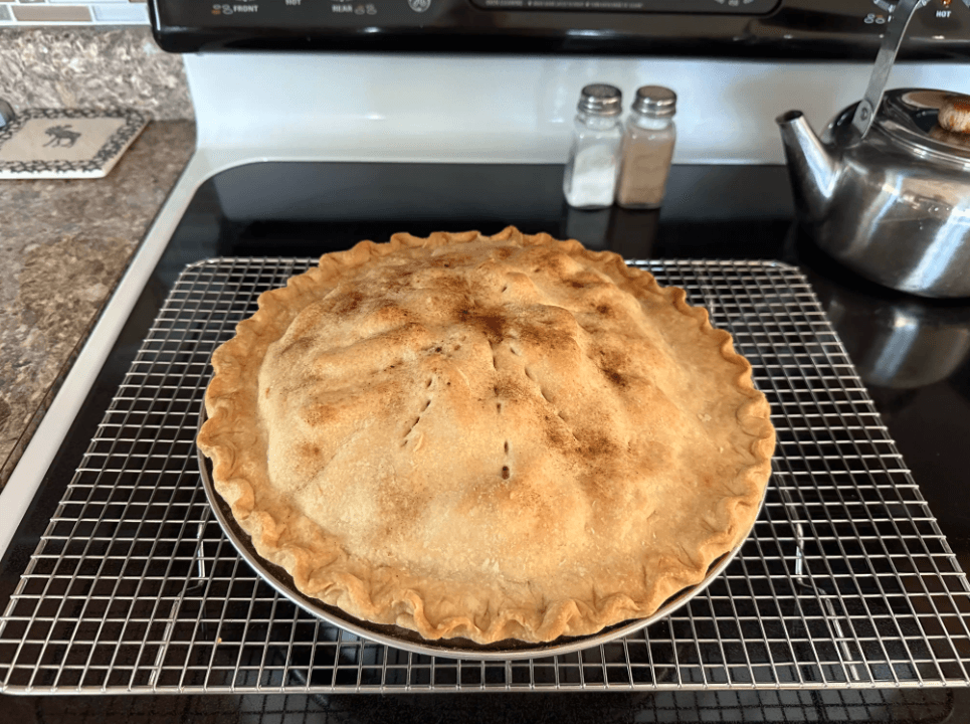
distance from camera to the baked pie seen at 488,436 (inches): 15.4
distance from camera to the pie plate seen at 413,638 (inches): 13.9
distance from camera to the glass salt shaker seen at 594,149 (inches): 23.9
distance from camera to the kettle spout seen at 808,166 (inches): 22.0
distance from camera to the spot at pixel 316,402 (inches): 16.1
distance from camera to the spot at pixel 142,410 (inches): 17.8
